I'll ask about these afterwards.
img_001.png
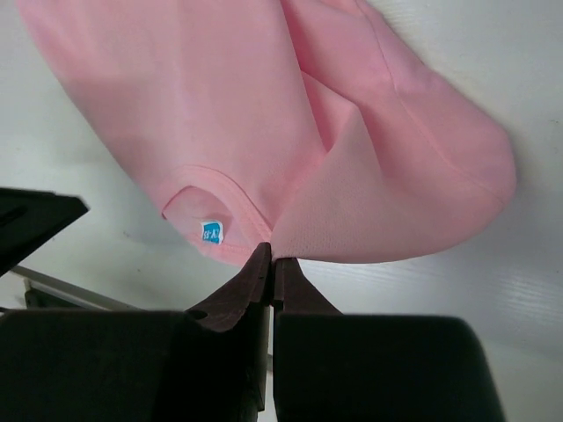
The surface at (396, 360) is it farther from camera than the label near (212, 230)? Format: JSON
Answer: {"value": false}
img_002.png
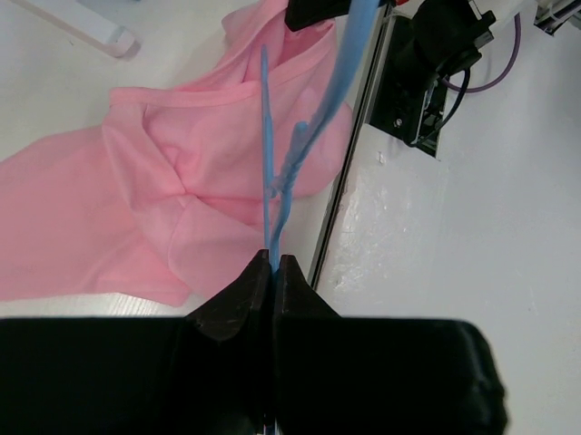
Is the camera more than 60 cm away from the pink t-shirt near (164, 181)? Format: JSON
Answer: {"value": false}
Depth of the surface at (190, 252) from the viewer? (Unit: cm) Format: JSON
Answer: {"value_cm": 33.7}
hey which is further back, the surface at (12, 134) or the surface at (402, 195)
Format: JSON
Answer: {"value": "surface at (402, 195)"}
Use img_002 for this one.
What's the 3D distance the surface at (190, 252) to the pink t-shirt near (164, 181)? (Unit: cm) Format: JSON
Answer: {"value_cm": 7.2}
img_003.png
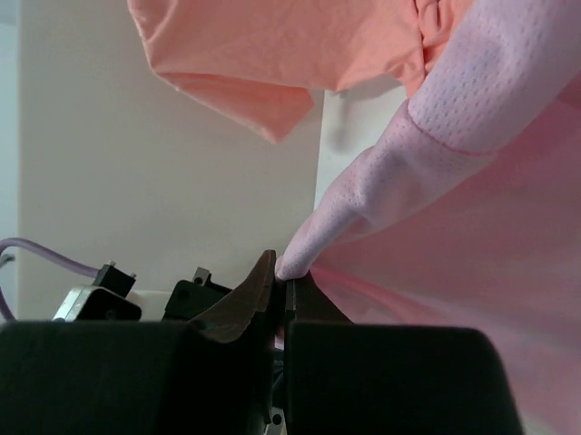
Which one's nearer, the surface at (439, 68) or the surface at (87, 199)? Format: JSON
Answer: {"value": "surface at (439, 68)"}
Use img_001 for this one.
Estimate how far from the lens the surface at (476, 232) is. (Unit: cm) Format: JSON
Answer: {"value_cm": 19.8}
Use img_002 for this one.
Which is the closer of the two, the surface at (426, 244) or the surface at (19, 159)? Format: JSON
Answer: {"value": "surface at (19, 159)"}
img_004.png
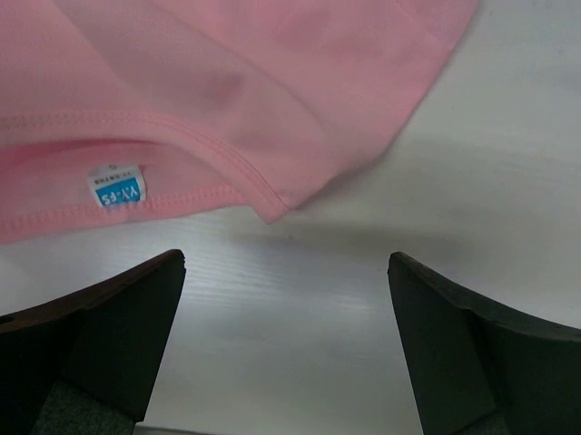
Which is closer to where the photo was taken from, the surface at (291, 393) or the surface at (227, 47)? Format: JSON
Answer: {"value": "surface at (227, 47)"}
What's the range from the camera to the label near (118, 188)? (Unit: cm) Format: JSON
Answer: {"value_cm": 19.7}
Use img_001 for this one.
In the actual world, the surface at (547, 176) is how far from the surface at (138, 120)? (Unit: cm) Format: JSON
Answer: {"value_cm": 27.8}
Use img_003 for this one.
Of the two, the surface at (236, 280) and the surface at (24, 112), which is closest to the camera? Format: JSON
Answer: {"value": "surface at (24, 112)"}
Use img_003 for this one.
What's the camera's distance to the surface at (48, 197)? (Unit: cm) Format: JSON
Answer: {"value_cm": 60.1}
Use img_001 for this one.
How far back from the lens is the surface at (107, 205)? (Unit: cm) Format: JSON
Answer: {"value_cm": 36.0}
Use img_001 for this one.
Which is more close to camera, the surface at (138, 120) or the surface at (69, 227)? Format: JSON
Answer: {"value": "surface at (138, 120)"}
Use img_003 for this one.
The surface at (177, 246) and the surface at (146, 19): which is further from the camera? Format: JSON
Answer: {"value": "surface at (177, 246)"}
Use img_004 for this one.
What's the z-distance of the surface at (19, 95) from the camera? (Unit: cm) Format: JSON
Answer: {"value_cm": 18.8}
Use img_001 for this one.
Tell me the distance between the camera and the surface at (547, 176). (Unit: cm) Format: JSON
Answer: {"value_cm": 19.0}
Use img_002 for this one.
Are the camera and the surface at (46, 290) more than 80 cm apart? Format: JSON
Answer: {"value": false}
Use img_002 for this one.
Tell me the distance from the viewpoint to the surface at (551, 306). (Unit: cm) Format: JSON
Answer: {"value_cm": 52.8}
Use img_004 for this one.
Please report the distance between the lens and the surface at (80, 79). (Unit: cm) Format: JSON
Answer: {"value_cm": 18.7}
